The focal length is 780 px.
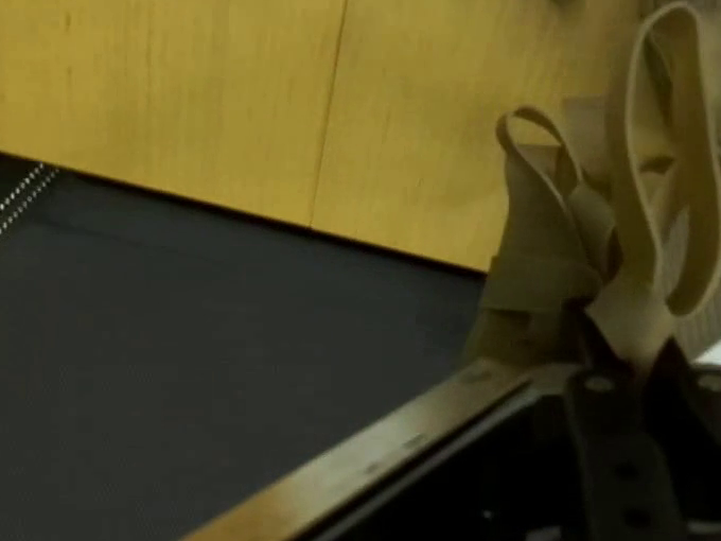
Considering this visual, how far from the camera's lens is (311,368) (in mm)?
512

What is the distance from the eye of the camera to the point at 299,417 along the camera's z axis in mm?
491

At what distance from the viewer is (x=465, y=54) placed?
17.08 inches

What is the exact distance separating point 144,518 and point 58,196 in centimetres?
24.2

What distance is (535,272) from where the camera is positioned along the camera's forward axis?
5.94 inches

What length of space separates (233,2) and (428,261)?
210mm

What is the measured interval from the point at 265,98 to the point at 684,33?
368 mm

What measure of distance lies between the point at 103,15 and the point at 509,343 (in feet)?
1.297

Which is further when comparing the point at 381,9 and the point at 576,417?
the point at 381,9

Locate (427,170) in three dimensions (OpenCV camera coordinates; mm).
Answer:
(43, -63, 487)

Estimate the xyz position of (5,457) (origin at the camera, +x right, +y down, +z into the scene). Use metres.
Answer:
(-0.190, 0.102, 0.460)

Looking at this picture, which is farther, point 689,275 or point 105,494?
point 105,494

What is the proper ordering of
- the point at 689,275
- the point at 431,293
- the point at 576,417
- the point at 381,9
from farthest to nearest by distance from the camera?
the point at 431,293 > the point at 381,9 > the point at 689,275 > the point at 576,417

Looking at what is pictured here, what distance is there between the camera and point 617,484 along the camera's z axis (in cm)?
9.1

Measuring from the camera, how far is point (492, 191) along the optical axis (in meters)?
0.485

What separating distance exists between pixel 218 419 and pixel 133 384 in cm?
5.7

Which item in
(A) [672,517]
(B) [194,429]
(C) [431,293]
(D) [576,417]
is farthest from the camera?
(C) [431,293]

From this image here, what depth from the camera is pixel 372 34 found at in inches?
17.31

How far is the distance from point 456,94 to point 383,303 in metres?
0.162

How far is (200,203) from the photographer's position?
1.823 ft

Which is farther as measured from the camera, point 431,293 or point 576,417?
point 431,293

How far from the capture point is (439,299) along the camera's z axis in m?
0.544

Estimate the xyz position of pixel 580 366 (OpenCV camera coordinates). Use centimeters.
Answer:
(3.9, 1.7, 13.5)
